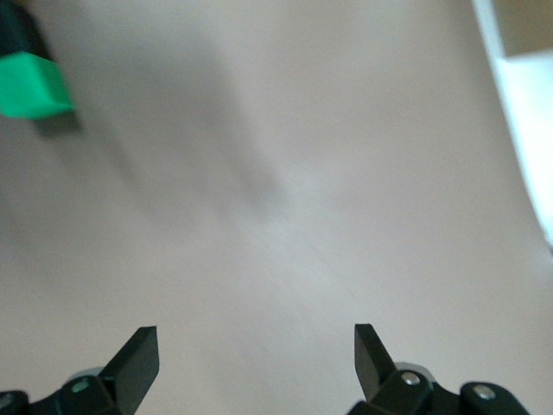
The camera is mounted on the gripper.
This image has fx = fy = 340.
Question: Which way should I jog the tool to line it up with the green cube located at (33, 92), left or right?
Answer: Left.

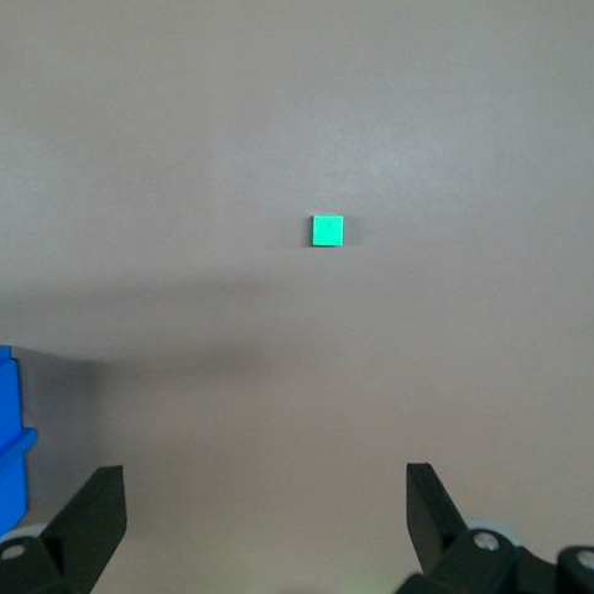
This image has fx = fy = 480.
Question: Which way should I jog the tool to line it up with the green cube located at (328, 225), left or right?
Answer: Right.

